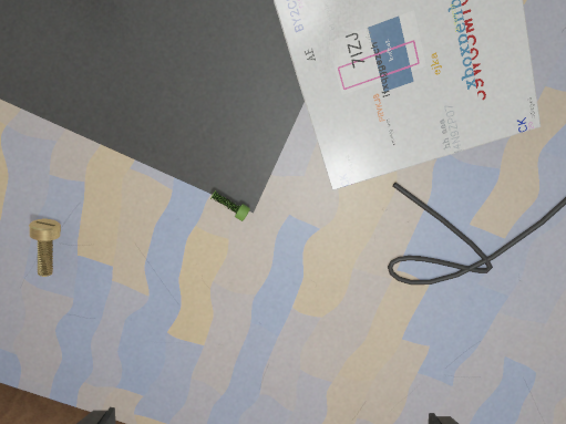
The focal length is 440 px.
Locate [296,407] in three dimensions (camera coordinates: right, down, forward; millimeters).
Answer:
(12, 186, 410)

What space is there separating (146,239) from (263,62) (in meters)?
0.170

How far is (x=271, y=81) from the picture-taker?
1.045 feet

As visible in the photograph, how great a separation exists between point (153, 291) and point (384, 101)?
9.69 inches

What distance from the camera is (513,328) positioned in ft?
1.213

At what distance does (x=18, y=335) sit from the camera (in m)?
0.403

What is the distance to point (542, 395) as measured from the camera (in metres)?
0.389

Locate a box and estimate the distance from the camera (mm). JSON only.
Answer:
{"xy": [402, 42], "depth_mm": 266}

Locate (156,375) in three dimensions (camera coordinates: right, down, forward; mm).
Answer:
(-120, 155, 408)

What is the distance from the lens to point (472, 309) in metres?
0.366

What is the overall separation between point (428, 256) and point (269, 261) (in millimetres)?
128

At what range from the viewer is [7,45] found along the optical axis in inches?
12.65

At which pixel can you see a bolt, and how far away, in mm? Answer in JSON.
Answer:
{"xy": [232, 206], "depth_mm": 340}

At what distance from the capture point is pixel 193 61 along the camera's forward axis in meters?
0.317

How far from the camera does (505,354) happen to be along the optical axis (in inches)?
14.89
